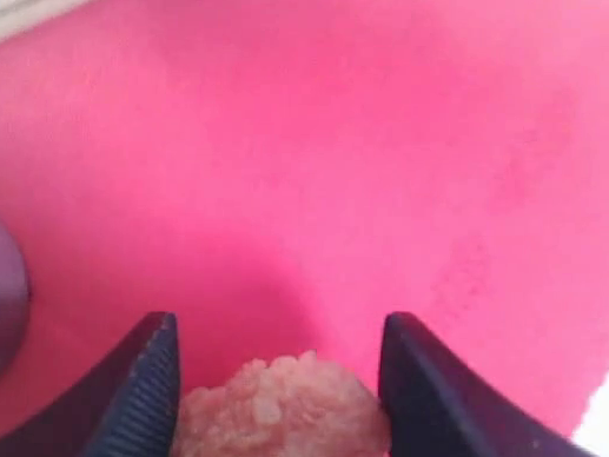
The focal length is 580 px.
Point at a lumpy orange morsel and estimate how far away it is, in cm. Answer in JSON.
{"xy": [293, 429], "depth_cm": 10.5}
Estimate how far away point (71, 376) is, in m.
0.15
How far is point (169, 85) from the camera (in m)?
0.16
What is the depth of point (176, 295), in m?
0.15
